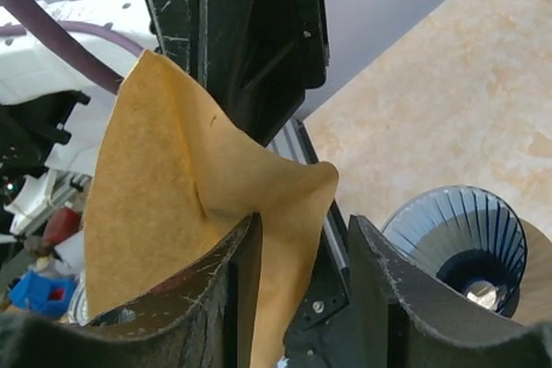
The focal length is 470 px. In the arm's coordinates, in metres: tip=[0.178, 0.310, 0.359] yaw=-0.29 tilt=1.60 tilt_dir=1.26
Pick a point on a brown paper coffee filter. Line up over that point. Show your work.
Brown paper coffee filter: pixel (178, 175)
Where the gripper would land: (305, 226)
Offset right in the image ≈ -0.015 m
Offset up in the image ≈ 0.001 m
Image right, in the arm's axes = (cos(yaw), sin(yaw)) = (cos(-0.29), sin(-0.29)) = (0.958, -0.286)
Image up, in the arm's axes = (-sin(yaw), cos(yaw)) = (0.286, 0.958)
Move = offset right · image right + offset up · image up = -0.015 · (0.958, -0.286) + 0.001 · (0.286, 0.958) = (-0.014, 0.005) m
Goal = tip + move = (0.178, 0.310) + (-0.014, 0.005) = (0.164, 0.315) m
Length of the move = √((-0.014)² + 0.005²) = 0.015 m
Lined up before moving (within 0.02 m)? 0.015 < 0.02, so yes
